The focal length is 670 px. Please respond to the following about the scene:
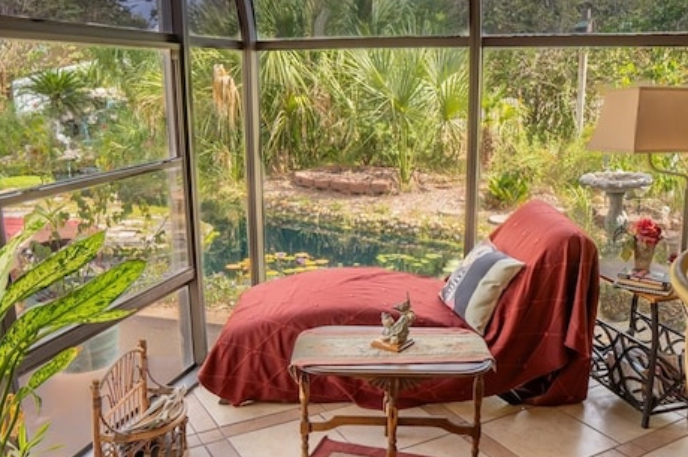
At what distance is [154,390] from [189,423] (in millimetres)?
279

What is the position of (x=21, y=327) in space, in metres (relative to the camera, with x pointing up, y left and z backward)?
(-0.29, 0.93, -1.95)

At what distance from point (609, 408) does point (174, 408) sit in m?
2.07

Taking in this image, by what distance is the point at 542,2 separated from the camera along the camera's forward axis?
363cm

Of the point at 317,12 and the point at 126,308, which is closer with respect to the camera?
the point at 126,308

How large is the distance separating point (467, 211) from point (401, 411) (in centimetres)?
133

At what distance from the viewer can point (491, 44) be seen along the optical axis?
376 cm

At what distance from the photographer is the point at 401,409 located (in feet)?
10.7

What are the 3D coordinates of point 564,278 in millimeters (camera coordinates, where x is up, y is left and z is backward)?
(-229, -1008, -3025)

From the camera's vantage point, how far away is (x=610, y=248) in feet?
12.3

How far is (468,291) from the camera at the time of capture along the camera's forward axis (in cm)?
327

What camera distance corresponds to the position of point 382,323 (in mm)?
3035

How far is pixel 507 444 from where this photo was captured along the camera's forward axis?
2931mm

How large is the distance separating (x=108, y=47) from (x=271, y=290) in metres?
1.46

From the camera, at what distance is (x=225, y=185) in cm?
405

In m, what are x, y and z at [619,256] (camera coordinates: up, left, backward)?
(-0.15, -1.45, -3.48)

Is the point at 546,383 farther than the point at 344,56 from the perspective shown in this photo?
No

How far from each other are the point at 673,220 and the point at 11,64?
337 centimetres

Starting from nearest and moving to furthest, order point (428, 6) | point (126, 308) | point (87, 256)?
1. point (87, 256)
2. point (126, 308)
3. point (428, 6)

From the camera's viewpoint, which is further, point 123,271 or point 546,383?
point 546,383

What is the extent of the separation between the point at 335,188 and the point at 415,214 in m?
0.53

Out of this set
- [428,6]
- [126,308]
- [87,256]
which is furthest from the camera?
[428,6]

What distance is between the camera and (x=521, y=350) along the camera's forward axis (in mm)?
3132
